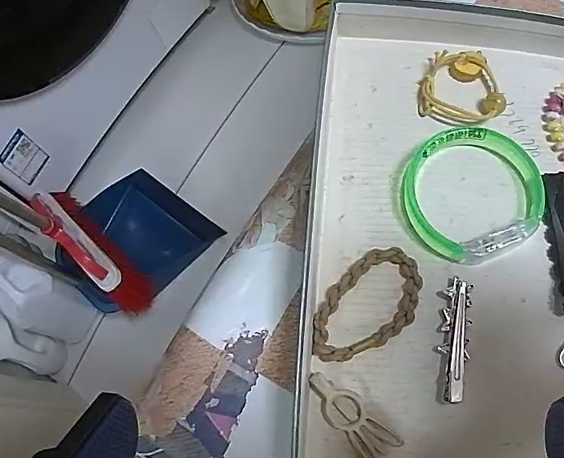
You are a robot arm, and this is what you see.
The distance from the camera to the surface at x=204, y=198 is 94.4 cm.
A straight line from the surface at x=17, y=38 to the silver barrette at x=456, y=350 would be 76.0 cm long.
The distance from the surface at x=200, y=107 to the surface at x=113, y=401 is 96.7 cm.
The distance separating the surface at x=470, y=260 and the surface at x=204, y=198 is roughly 74.7 cm.
